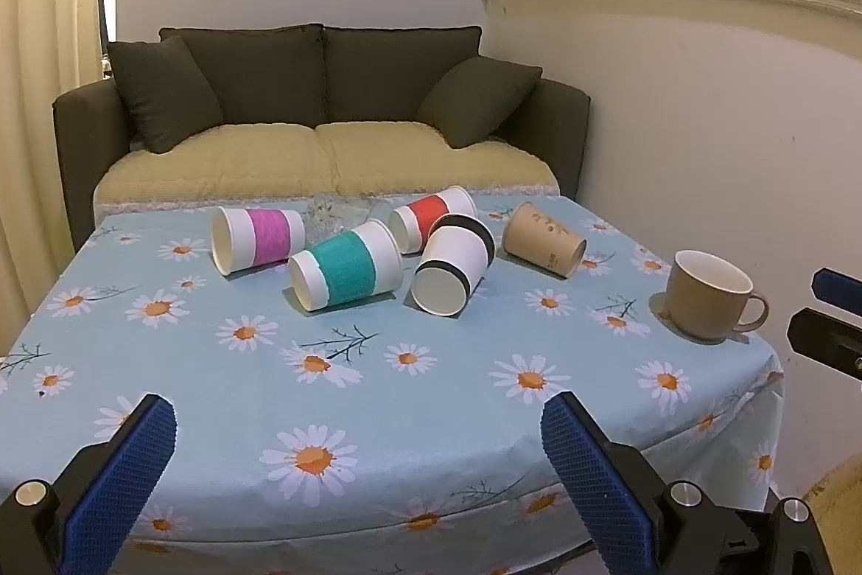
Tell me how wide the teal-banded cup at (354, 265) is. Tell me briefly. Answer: 6.2cm
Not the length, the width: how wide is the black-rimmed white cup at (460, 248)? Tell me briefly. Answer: About 6.1cm across.
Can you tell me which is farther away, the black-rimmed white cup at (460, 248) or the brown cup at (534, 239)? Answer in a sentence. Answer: The farther one is the brown cup.
